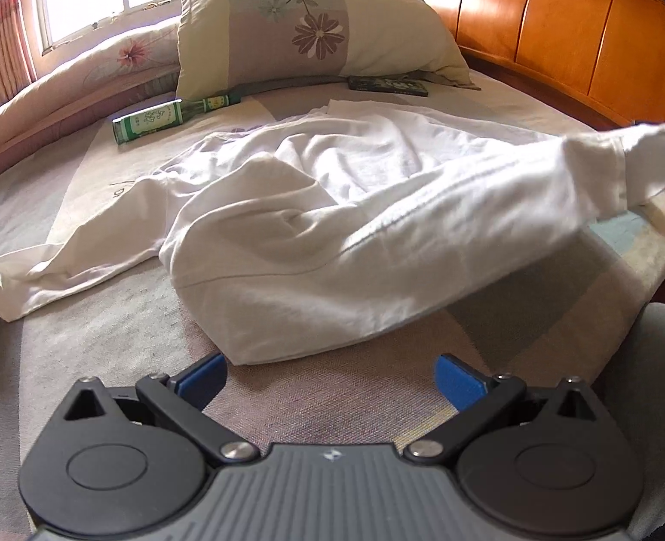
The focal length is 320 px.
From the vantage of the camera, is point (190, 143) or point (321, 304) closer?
point (321, 304)

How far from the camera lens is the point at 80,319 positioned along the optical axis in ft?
0.667

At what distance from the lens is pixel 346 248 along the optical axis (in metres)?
0.192

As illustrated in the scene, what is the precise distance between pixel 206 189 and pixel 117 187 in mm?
240

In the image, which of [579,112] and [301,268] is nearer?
[301,268]

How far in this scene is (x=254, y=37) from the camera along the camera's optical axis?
486mm

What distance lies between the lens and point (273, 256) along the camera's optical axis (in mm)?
196

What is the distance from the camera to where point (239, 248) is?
19.3cm

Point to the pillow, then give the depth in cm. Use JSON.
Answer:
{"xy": [318, 33], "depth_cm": 51.4}

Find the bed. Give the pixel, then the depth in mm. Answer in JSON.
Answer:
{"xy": [99, 343], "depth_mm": 190}

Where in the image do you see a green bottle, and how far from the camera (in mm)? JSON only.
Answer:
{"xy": [163, 119], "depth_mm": 465}

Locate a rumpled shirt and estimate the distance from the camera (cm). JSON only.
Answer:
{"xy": [318, 231], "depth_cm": 19.6}

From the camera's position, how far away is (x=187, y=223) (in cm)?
20.7

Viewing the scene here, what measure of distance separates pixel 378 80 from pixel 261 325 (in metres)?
0.613

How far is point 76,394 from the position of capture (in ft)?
0.217

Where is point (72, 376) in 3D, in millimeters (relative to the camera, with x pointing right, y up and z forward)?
(-194, -77, 169)

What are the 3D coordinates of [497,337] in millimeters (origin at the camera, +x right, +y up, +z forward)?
(113, -45, 195)

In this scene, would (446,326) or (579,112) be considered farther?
(579,112)

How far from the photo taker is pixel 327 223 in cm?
19.6

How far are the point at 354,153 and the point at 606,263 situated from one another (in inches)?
12.34

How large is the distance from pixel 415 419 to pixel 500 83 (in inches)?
36.91
